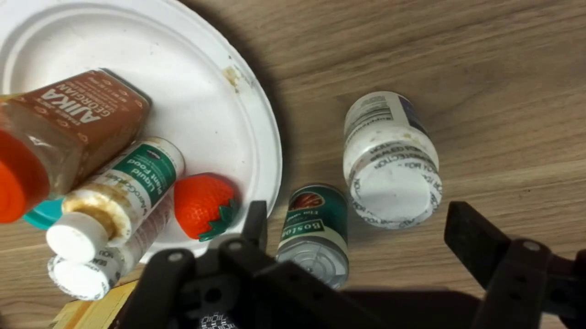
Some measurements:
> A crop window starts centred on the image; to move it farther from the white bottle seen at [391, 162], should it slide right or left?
Left
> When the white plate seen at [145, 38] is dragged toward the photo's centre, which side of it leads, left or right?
Right
